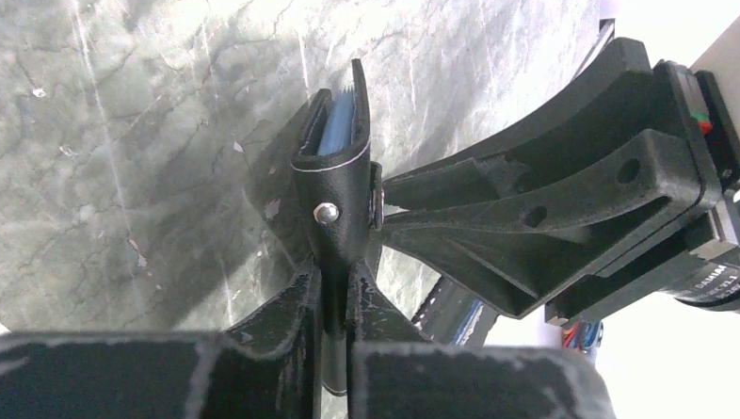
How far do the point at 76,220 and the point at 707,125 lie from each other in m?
0.185

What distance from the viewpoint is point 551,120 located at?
0.161 m

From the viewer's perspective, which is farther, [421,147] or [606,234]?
[421,147]

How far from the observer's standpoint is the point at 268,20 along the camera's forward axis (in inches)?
5.73

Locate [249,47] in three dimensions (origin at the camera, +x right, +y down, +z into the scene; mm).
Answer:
(-42, -57, 141)

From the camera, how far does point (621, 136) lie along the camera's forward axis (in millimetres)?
153

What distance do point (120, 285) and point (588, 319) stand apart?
0.178 metres

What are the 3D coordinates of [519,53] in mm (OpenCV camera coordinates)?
(118, -124, 327)

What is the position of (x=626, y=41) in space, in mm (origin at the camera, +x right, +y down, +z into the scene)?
(89, -58, 143)

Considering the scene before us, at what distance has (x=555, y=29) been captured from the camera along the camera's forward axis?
38.5 cm

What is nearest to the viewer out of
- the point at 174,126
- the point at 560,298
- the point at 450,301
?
the point at 174,126

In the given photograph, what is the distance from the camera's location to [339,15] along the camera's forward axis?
0.563 ft

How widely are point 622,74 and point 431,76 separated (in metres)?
0.112

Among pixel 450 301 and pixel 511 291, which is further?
pixel 450 301

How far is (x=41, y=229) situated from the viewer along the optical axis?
0.103 metres

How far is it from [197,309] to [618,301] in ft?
0.514

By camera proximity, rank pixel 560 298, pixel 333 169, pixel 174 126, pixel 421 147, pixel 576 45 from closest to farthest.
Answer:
pixel 333 169 → pixel 174 126 → pixel 560 298 → pixel 421 147 → pixel 576 45

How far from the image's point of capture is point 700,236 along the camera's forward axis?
0.114 metres

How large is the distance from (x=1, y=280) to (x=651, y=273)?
0.625 ft

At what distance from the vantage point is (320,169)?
4.06 inches

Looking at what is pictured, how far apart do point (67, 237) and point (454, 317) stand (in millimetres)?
258

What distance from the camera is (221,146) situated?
0.457 ft
